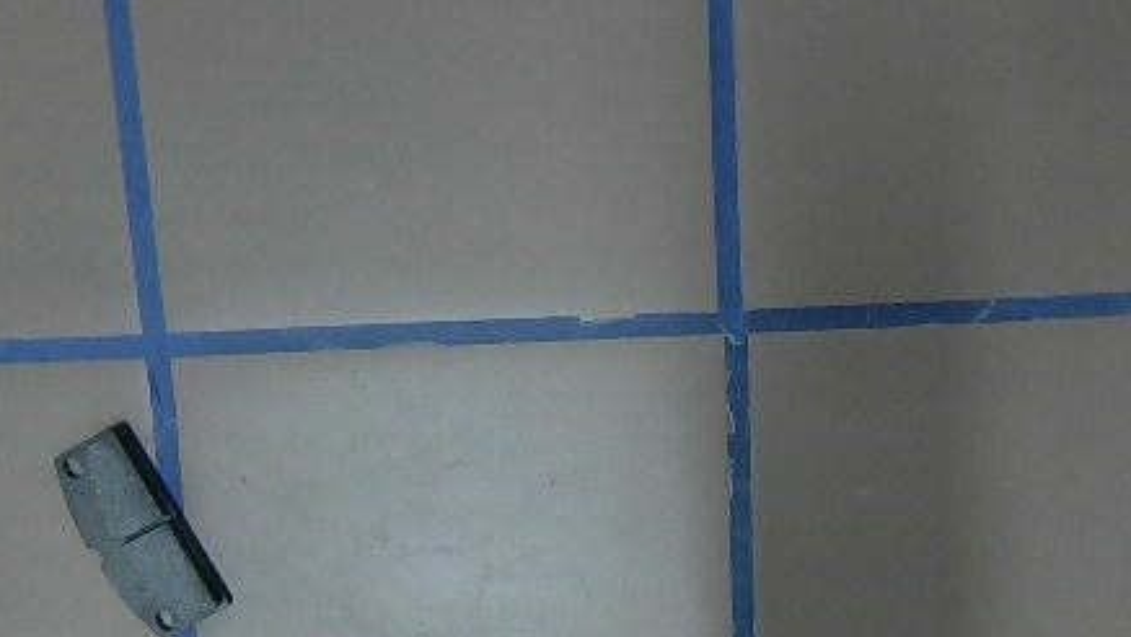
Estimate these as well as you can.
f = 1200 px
Input: To centre the block at (138, 534) by trimming the frame, which side should I trim, right or left?
[1] right
[2] left
Output: 1
Input: Which half of the photo should I crop off to keep the block at (138, 534), left or right?
[1] right
[2] left
Output: 1
